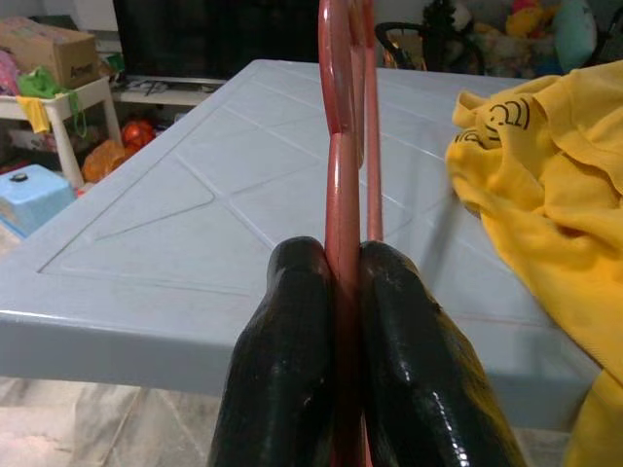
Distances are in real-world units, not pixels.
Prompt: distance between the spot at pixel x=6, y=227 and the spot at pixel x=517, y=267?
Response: about 71.5in

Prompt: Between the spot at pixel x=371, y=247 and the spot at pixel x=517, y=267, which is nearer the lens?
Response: the spot at pixel x=371, y=247

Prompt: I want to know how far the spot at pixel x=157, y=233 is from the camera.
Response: about 9.3in

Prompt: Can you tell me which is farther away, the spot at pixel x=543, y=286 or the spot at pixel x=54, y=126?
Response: the spot at pixel x=54, y=126

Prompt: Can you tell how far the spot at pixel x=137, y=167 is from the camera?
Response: about 12.3in

